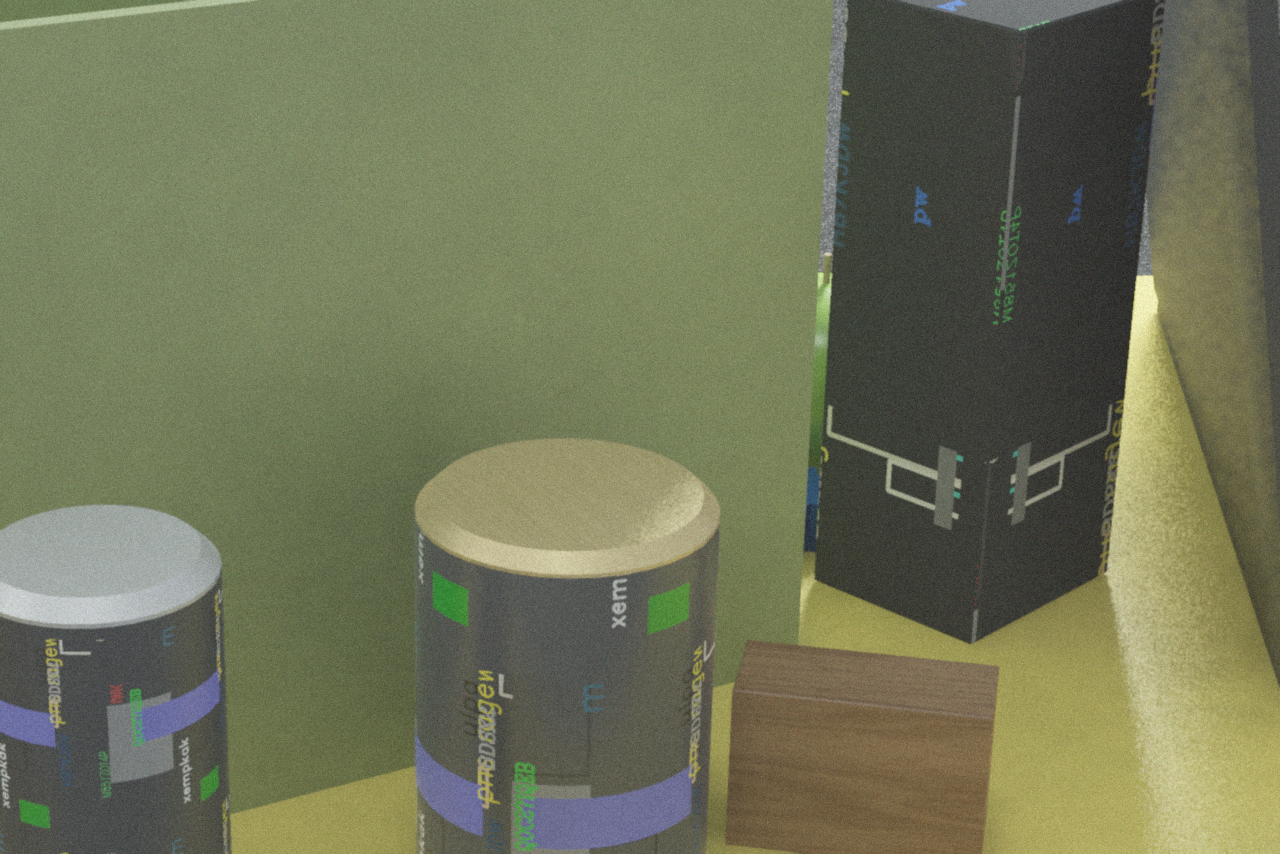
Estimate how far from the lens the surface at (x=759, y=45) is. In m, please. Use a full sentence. The distance from the camera to the surface at (x=759, y=45) is 0.751 m.
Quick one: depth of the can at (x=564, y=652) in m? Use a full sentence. Along the camera's viewing axis, the can at (x=564, y=652) is 0.656 m out.
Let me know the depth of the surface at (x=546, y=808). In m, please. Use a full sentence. The z-distance from the camera to the surface at (x=546, y=808) is 0.673 m.
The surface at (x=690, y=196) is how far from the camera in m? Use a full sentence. By my estimate, the surface at (x=690, y=196) is 0.757 m from the camera.
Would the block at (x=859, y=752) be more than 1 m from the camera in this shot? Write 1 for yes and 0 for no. 0
